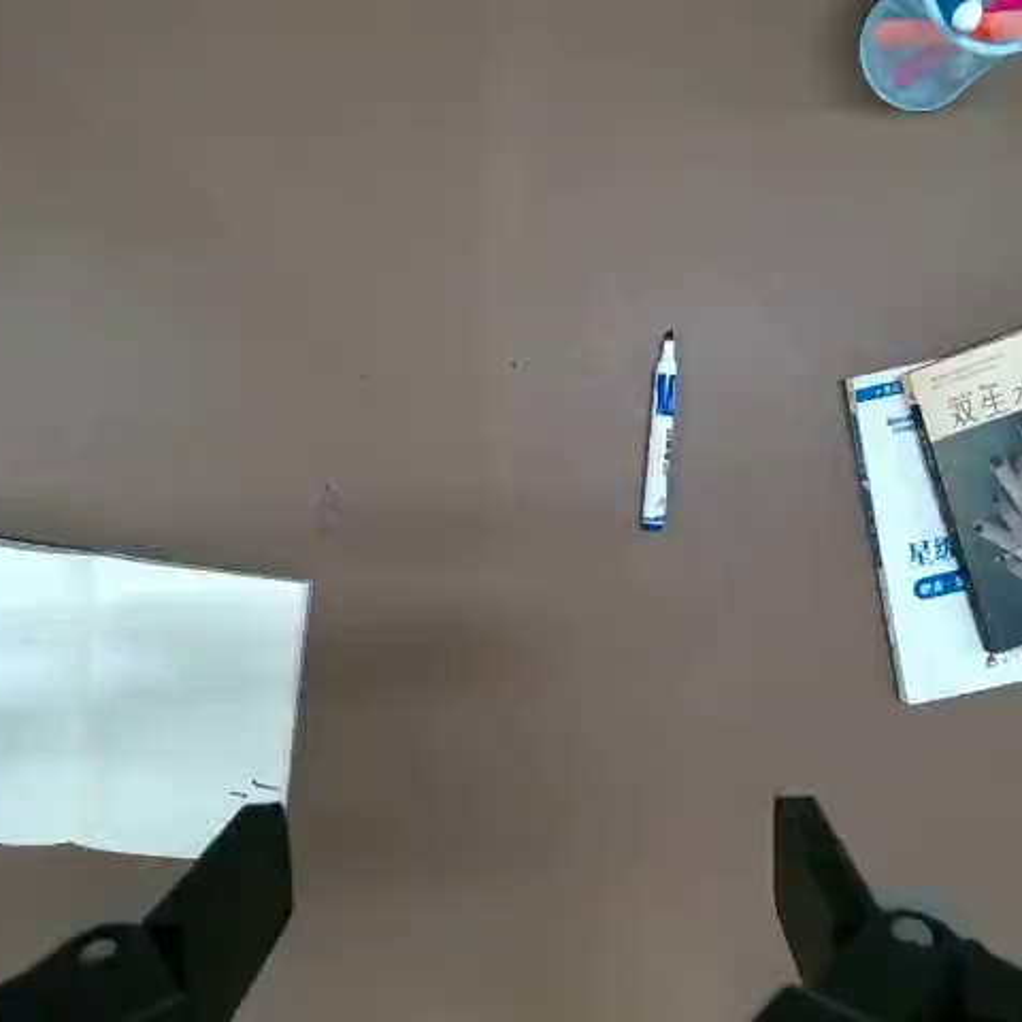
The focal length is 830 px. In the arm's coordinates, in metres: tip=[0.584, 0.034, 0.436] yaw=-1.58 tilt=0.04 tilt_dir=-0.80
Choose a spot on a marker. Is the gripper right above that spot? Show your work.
Marker: pixel (663, 382)
Spot straight below the gripper: (558, 538)
Gap right in the picture ≈ 0.073 m
Gap up in the picture ≈ 0.108 m
Picture right, in the arm's axes = (cos(yaw), sin(yaw)) = (cos(-1.58), sin(-1.58)) = (-0.009, -1.000)
Picture up, in the arm's axes = (-sin(yaw), cos(yaw)) = (1.000, -0.009)
Move = gap right · picture right + gap up · picture up = 0.073 · (-0.009, -1.000) + 0.108 · (1.000, -0.009) = (0.107, -0.074) m
New position = tip + move = (0.584, 0.034) + (0.107, -0.074) = (0.691, -0.040) m
Distance to move = √(0.107² + (-0.074)²) = 0.130 m
Lined up (within 0.02 m)? 0.130 ≥ 0.02, so no
